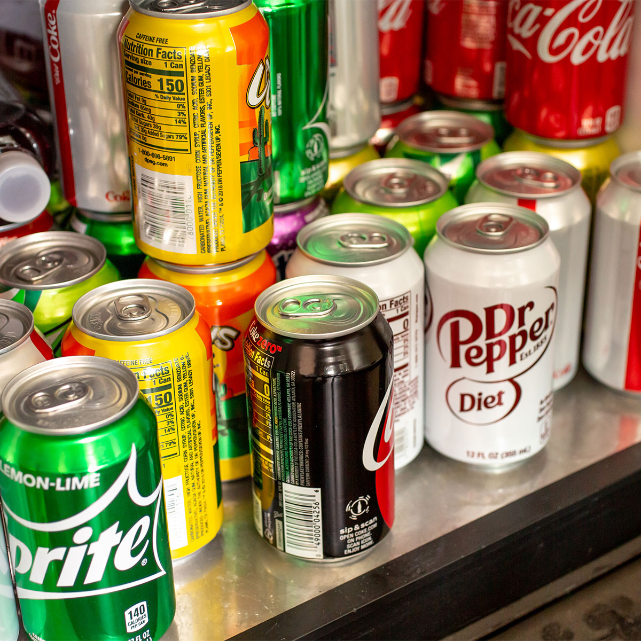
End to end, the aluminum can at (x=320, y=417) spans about 12.7 centimeters.
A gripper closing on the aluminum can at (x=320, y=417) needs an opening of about 6.3 centimeters.
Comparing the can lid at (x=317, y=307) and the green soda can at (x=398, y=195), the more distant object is the green soda can.
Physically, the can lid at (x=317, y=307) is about 5.5 centimeters in length.
